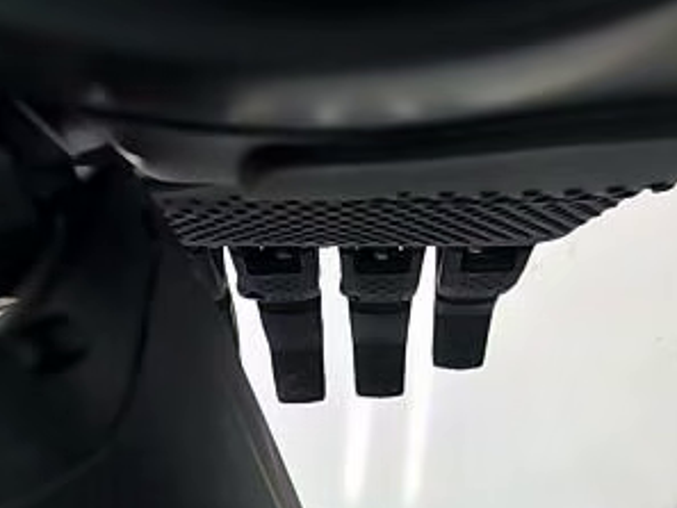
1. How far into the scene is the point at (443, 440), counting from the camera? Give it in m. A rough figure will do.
0.42 m.
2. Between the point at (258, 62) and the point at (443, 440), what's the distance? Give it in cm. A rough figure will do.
40 cm.
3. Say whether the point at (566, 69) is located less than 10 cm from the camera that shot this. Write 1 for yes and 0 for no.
1
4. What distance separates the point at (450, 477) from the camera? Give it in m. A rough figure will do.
0.42 m.
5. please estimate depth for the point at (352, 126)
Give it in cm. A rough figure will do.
7 cm.
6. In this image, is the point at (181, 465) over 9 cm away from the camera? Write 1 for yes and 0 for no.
0
